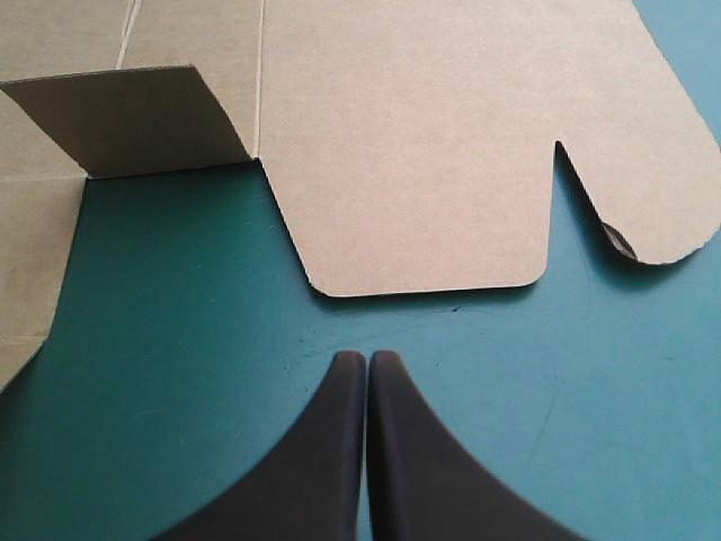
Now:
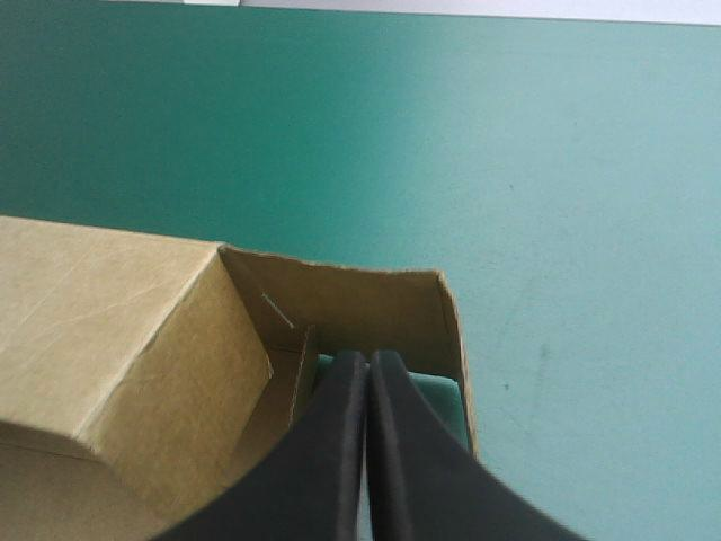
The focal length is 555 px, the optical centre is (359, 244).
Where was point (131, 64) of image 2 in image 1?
out of view
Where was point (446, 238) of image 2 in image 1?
out of view
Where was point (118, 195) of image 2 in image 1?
out of view
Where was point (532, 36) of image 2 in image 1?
out of view
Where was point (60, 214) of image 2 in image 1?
out of view
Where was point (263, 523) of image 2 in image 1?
on the gripper
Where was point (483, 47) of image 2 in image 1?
out of view
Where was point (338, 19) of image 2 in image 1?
out of view
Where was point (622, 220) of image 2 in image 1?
out of view
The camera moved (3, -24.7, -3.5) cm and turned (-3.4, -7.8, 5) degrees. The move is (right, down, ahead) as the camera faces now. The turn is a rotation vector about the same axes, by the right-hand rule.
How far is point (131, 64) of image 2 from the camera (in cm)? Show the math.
Same point in image 1: out of view, so can't triangulate
Depth ≈ 62.0 cm
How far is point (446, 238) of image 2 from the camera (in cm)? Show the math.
Same point in image 1: out of view, so can't triangulate
Depth ≈ 45.6 cm
